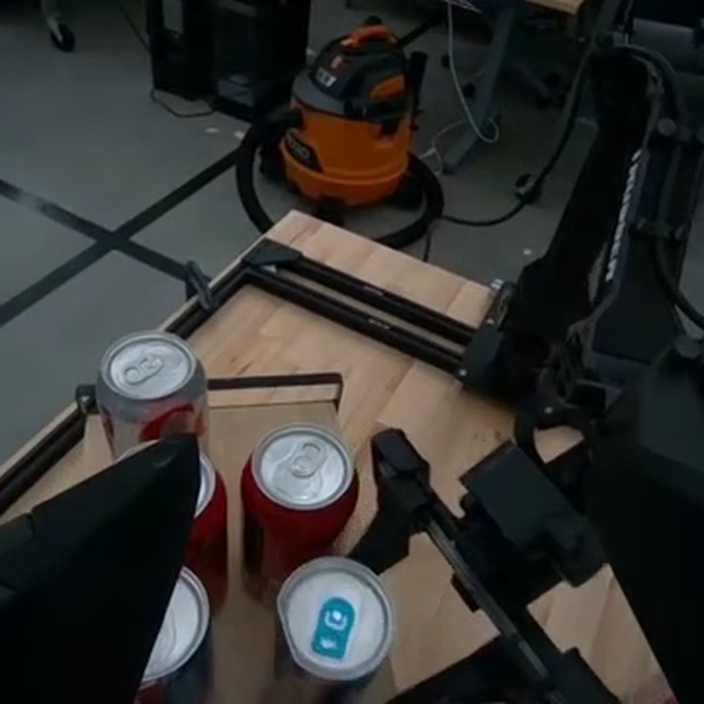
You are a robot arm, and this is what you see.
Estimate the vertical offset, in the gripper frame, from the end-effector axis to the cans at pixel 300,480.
down: 11.9 cm
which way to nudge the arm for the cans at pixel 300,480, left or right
left
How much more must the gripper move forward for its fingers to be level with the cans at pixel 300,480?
roughly 19.5 cm
